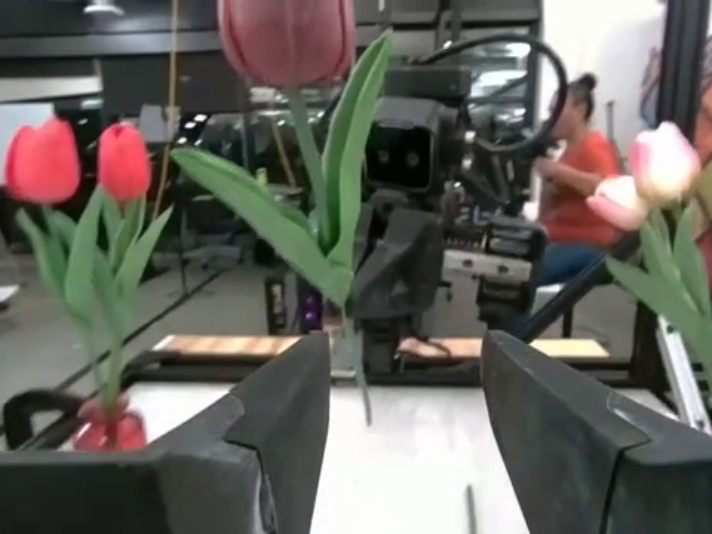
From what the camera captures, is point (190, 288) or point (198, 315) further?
point (190, 288)

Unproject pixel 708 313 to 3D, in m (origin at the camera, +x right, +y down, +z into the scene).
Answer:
(0.221, 0.029, 0.295)

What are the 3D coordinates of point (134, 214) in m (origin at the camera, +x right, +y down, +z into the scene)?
(-0.154, -0.037, 0.335)

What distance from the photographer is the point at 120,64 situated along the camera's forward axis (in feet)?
14.447

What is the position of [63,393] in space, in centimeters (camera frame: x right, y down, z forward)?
(-36.1, 15.6, 59.1)

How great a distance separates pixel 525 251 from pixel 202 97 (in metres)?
4.777

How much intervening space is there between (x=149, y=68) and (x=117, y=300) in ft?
15.775

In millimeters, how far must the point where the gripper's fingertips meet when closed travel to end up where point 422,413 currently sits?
515

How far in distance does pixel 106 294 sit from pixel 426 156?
9.08 inches

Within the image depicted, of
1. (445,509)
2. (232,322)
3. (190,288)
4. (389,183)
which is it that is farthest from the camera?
(190,288)

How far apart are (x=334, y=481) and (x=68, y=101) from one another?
5074 mm

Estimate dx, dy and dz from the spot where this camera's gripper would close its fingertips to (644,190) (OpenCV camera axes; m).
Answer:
(0.160, -0.066, 0.172)

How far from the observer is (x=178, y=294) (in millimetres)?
3965

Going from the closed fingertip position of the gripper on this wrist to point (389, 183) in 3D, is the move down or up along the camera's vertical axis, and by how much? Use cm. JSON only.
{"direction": "up", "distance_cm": 7.4}

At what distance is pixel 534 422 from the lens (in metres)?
0.079

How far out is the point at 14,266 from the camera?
4.583 meters

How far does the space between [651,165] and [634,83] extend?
11.948 feet

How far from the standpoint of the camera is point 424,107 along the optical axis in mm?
286

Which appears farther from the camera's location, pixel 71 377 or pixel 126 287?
pixel 71 377

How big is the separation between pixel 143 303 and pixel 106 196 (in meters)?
3.807

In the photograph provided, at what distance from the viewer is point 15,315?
12.039ft

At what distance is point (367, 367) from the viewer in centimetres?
66.9

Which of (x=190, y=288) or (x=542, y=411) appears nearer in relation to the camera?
(x=542, y=411)

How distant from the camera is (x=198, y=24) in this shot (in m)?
4.364

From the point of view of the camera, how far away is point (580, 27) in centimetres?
370.8

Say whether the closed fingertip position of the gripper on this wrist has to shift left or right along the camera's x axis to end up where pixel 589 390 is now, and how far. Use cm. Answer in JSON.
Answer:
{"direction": "right", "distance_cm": 2.5}

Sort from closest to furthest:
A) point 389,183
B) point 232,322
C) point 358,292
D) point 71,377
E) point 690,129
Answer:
point 358,292 < point 389,183 < point 690,129 < point 71,377 < point 232,322
